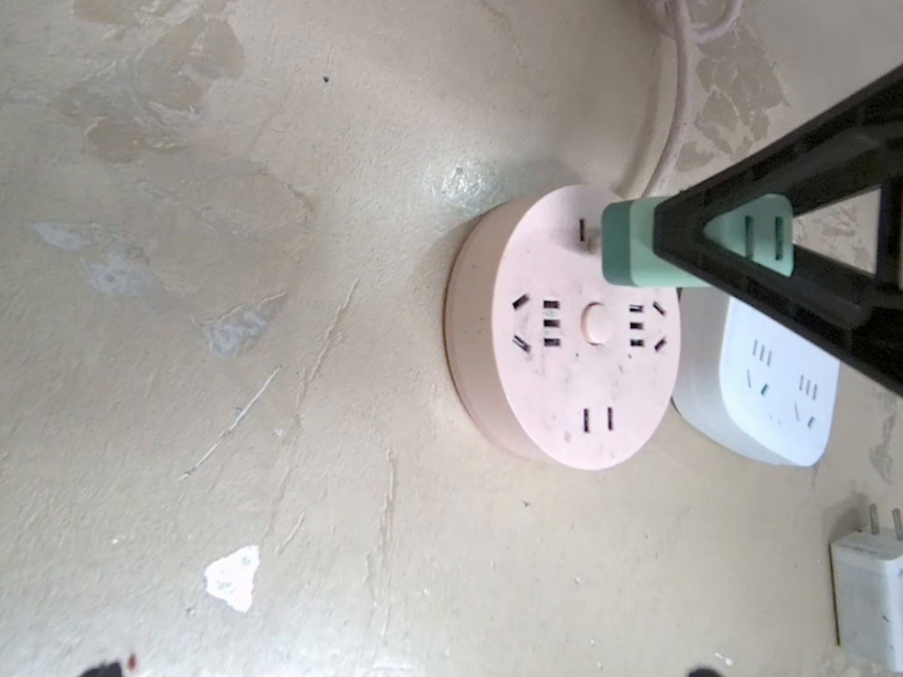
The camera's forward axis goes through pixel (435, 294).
What is the position of the round pink socket strip expressed in the camera frame? Axes: x right, y down, z forward. Answer in centimeters.
Answer:
(5.7, 3.0, 22.2)
Compute the offset of the white charger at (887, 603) from the fingertips (where they meet when closed) in the camera frame, x right, y down, z forward, in centimeters.
Answer:
(26.2, 11.1, 23.6)
